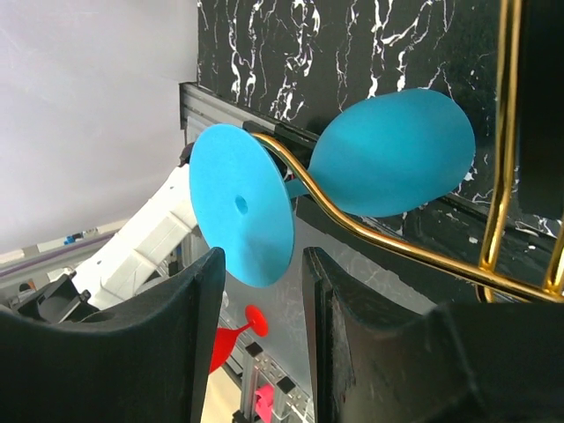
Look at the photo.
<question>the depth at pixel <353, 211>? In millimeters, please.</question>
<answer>211 mm</answer>
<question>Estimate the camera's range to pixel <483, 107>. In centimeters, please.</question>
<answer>31.3 cm</answer>
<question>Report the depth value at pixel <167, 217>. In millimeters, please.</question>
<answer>410 mm</answer>
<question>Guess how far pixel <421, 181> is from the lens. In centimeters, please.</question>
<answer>19.8 cm</answer>
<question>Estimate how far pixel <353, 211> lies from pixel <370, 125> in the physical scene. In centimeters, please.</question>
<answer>5.1 cm</answer>
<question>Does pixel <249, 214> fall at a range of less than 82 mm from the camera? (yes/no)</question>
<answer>No</answer>
